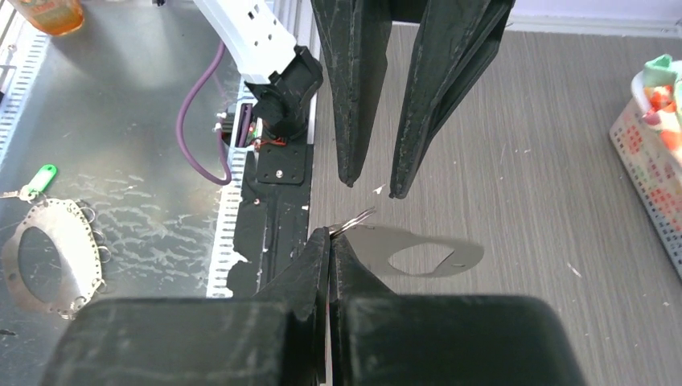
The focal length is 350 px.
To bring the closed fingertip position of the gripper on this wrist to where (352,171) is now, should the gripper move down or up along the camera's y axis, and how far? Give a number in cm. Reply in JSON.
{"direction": "up", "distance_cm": 2.8}

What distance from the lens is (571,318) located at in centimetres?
45.8

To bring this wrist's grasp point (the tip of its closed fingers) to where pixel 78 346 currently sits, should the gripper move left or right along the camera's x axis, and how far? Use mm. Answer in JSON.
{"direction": "left", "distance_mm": 21}

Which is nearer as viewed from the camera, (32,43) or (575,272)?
(575,272)

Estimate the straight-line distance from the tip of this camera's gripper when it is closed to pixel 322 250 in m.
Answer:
0.032

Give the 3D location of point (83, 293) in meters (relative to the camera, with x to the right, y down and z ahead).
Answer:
(-0.333, 0.127, 0.451)

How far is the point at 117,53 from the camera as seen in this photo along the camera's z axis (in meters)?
0.585

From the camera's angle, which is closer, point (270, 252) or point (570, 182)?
point (270, 252)

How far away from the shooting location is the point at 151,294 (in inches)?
17.93

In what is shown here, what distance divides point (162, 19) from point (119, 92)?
0.162 m

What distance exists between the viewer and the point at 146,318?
1.32 inches

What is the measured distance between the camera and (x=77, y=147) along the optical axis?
20.64 inches

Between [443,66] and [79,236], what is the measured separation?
0.544m

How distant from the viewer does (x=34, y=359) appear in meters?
0.427

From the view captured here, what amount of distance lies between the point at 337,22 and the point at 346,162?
49 mm

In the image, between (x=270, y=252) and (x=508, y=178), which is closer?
(x=270, y=252)

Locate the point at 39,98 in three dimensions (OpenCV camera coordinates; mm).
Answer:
(-477, -159, 552)

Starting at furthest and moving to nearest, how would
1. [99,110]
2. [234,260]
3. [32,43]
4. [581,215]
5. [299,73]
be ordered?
[32,43] → [99,110] → [581,215] → [234,260] → [299,73]

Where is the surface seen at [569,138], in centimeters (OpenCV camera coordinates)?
(36.9, -9.3, 54.7)

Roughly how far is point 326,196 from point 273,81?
18.2cm

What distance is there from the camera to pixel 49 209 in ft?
1.603

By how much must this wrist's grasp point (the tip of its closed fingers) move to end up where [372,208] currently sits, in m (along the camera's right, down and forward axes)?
(0.054, -0.002, 0.344)

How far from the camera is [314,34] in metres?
0.607

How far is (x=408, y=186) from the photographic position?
13.5cm

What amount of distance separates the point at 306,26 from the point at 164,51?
247 mm

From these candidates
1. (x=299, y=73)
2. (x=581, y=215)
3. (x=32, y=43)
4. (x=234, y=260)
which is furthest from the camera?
(x=32, y=43)

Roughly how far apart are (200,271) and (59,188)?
0.251m
